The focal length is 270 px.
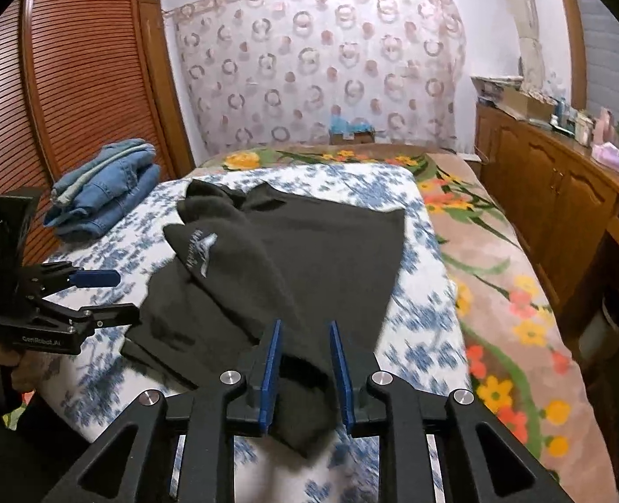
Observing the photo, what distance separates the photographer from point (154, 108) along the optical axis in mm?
1127

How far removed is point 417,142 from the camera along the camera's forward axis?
184.1 cm

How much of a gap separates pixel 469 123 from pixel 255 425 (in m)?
2.262

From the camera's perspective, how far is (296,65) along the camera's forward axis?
1682 mm

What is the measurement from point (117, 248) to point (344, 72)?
76.04 inches

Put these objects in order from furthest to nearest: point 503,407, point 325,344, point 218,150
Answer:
1. point 218,150
2. point 503,407
3. point 325,344

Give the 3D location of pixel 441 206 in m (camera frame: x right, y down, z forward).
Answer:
(0.433, -0.148, 0.820)

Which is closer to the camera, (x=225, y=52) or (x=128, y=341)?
(x=128, y=341)

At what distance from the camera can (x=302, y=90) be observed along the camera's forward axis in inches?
70.89

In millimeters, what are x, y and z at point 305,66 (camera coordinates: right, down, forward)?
(-22, -1357, 1678)

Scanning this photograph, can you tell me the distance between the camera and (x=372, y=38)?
4.785 feet

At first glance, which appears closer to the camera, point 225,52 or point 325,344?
point 325,344

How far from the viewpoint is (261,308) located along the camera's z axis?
197 millimetres

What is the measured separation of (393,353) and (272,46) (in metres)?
2.165

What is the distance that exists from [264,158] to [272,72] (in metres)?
0.943

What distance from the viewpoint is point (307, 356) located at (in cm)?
15.1

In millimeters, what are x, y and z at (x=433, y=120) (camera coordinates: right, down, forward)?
(914, -964, 1707)

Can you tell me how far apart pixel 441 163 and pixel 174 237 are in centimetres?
124.8

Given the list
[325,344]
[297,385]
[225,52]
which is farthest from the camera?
[225,52]

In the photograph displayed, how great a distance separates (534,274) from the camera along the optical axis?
532 mm

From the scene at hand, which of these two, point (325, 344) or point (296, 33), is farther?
point (296, 33)

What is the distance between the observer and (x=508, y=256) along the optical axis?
59.1cm

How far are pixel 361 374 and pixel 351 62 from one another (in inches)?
82.15
